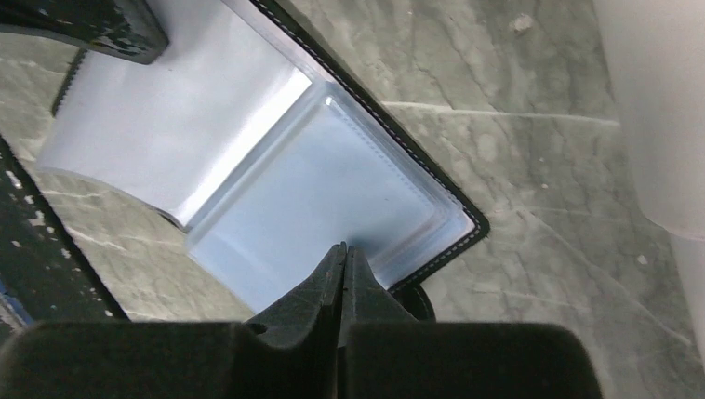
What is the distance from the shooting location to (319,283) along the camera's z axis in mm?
103

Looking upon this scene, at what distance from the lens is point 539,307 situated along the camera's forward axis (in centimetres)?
16.6

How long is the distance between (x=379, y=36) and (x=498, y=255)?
0.095 meters

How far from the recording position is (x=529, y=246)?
155mm

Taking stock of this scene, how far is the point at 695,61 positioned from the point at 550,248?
0.311 ft

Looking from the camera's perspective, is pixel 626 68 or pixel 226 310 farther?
pixel 226 310

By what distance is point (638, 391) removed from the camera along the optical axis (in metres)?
0.175

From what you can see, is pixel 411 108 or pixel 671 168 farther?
pixel 411 108

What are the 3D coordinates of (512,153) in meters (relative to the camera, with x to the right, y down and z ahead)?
(0.056, -0.016, 0.142)

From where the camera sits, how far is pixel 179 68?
0.470 feet

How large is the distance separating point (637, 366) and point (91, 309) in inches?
10.91

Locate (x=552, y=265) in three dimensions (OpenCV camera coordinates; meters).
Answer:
(0.079, 0.026, 0.157)

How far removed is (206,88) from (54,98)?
0.079 metres

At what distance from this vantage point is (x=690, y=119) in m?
0.076

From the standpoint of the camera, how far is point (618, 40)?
7.9cm

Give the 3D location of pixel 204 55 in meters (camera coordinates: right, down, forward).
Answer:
(-0.051, -0.050, 0.140)

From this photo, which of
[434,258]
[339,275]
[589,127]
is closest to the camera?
[339,275]

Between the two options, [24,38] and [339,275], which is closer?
[339,275]

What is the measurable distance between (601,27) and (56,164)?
0.648 feet

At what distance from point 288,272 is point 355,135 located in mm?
64

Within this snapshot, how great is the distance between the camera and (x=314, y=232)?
15.7 centimetres

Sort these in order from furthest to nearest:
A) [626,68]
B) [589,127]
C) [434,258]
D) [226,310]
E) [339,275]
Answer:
[226,310] → [434,258] → [589,127] → [339,275] → [626,68]

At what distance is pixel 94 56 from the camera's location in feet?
0.493
